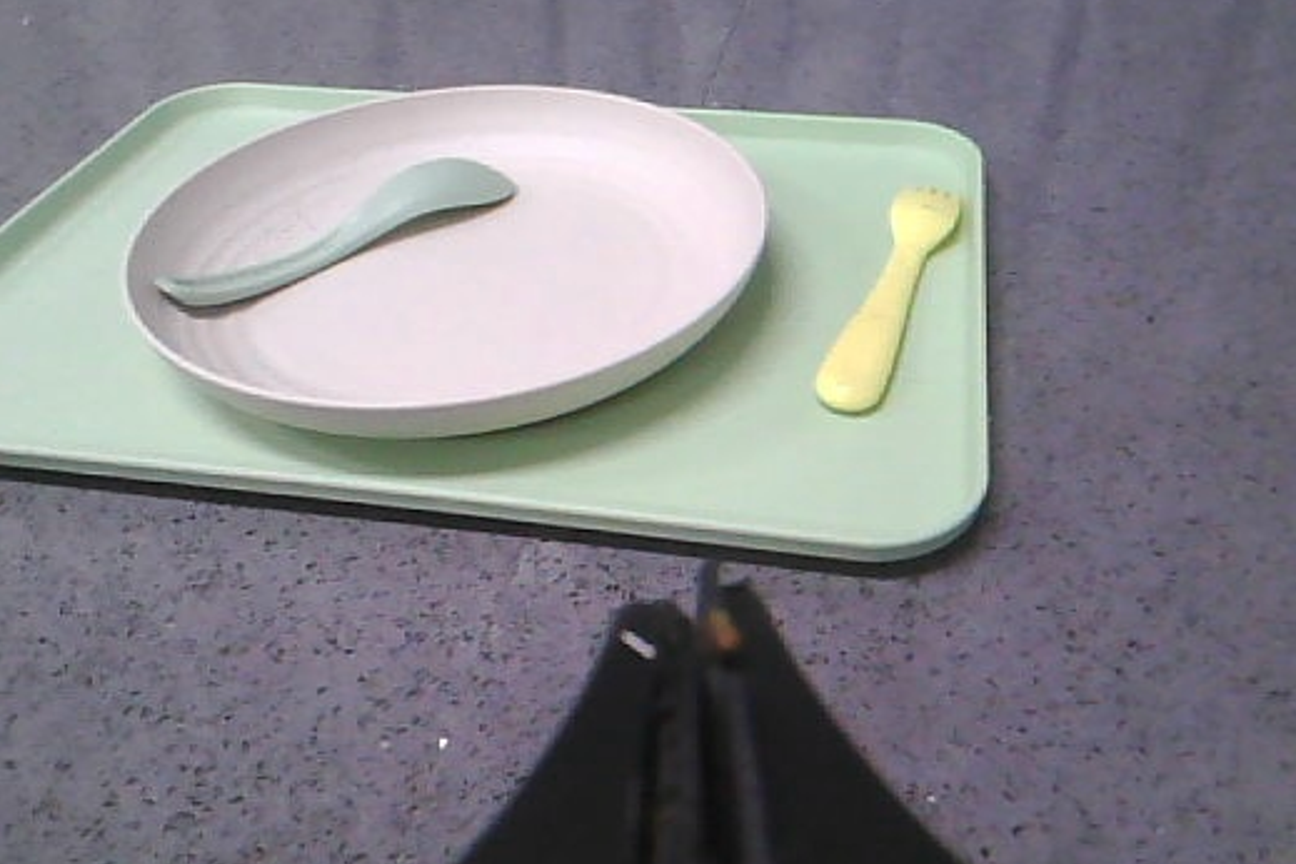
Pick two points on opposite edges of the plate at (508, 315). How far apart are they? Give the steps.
True size ≈ 21.6 cm
Edge pixels: (125, 291), (764, 233)
Size in pixels = √((764 - 125)² + (291 - 233)²) = 642 px
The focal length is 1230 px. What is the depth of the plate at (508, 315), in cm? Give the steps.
Depth = focal length × true size / size in pixels = 1230 × 21.6 / 642 = 41.4 cm
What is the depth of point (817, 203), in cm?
50.3
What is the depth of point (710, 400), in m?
0.399
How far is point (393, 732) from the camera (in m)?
0.300
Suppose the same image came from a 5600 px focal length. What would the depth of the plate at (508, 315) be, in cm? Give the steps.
Depth = focal length × true size / size in pixels = 5600 × 21.6 / 642 = 188.4 cm
